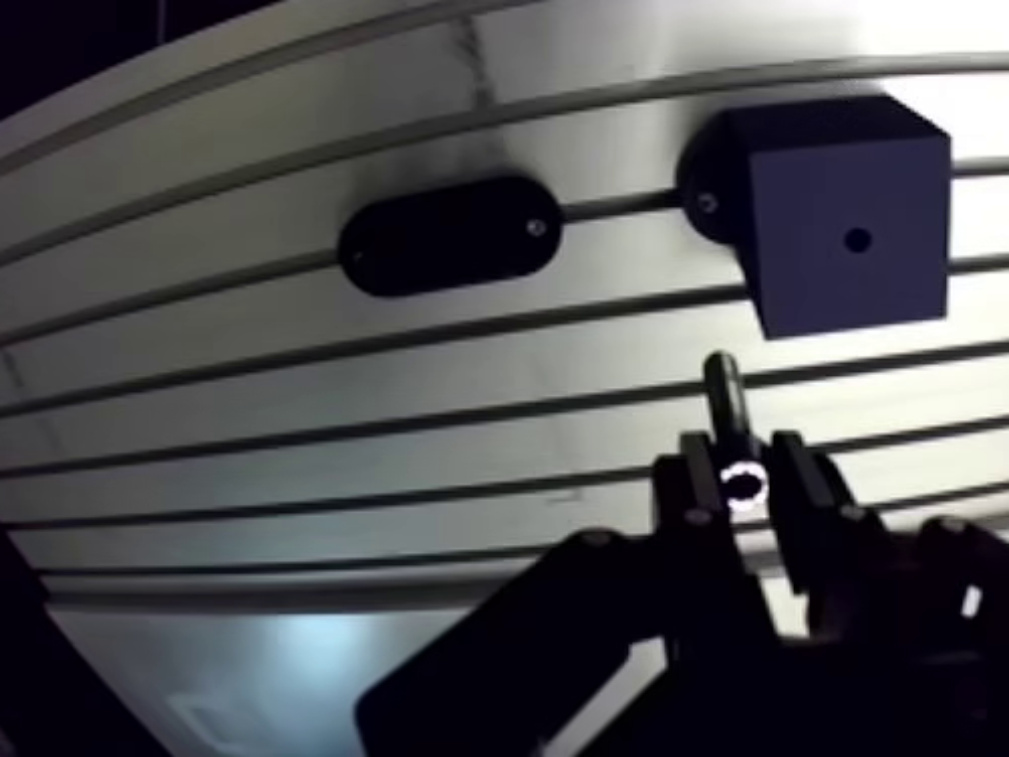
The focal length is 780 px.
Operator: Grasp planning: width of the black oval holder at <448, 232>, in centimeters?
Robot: 4.6 cm
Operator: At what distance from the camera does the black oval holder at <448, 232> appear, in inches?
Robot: 12.8 in
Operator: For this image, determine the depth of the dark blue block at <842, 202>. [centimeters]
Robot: 25.7 cm
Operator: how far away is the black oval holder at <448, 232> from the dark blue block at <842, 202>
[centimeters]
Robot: 16.6 cm
